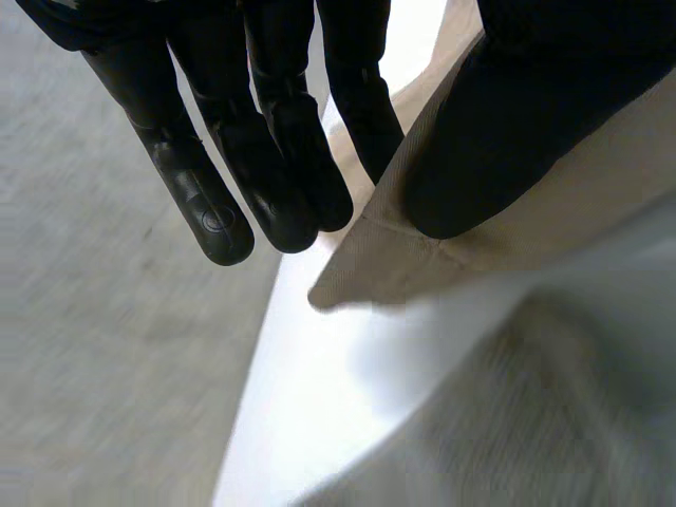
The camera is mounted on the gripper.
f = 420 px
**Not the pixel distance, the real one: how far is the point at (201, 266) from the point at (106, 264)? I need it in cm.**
They're about 10.4 cm apart.

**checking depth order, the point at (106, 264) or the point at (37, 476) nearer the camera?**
The point at (37, 476) is closer.

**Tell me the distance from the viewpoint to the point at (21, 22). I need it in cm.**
Roughly 52.5 cm.

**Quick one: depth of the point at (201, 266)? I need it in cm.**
Depth: 51.5 cm.

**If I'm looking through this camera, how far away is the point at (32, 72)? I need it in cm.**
Estimated at 50.7 cm.

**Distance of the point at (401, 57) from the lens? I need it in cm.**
Around 40.9 cm.

